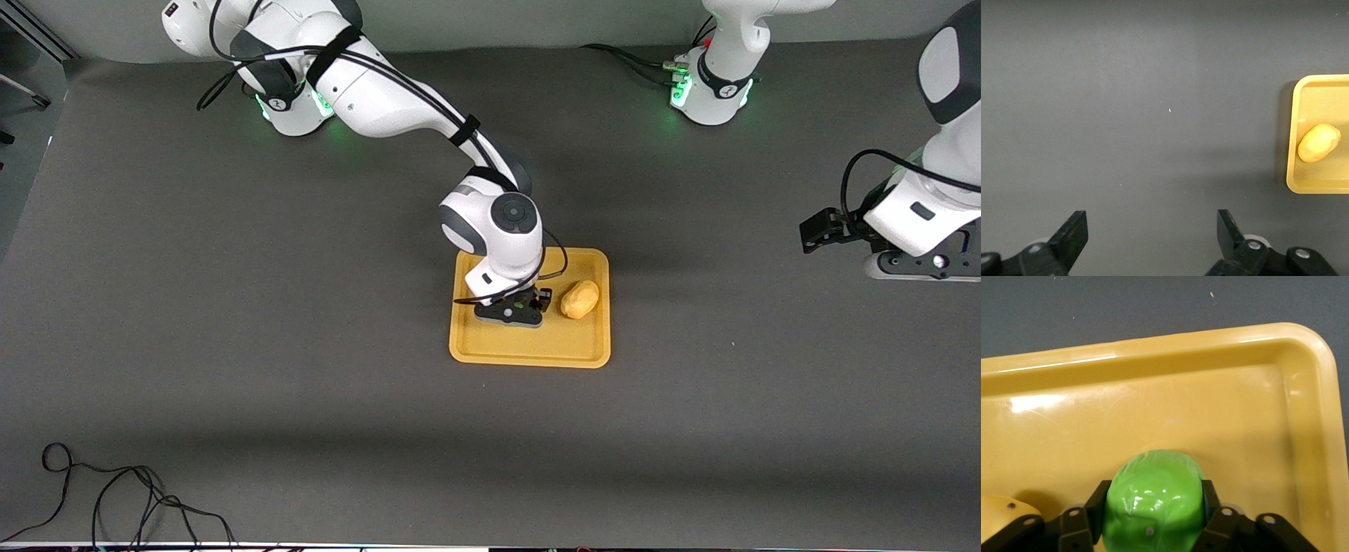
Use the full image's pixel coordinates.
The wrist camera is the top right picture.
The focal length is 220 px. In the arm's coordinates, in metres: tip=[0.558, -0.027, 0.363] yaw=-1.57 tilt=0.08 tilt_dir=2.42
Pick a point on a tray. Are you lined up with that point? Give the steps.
Tray: at (1291, 172)
Going straight down, the gripper lands at: (1171, 142)
Offset right in the picture: about 0.274 m
Offset up in the picture: about -0.068 m
Picture right, in the arm's axes = (cos(yaw), sin(yaw)) = (cos(-1.57), sin(-1.57)) = (0.001, -1.000)
Picture up, in the arm's axes = (-sin(yaw), cos(yaw)) = (1.000, 0.001)
Move = offset right * picture right + offset up * picture up = 0.274 * (0.001, -1.000) + (-0.068) * (1.000, 0.001) = (-0.068, -0.274) m
New position = tip + move = (0.558, -0.027) + (-0.068, -0.274) = (0.490, -0.301) m
Distance to move = sqrt((-0.068)^2 + (-0.274)^2) = 0.282 m
Lined up (within 0.02 m)? 0.282 >= 0.02, so no
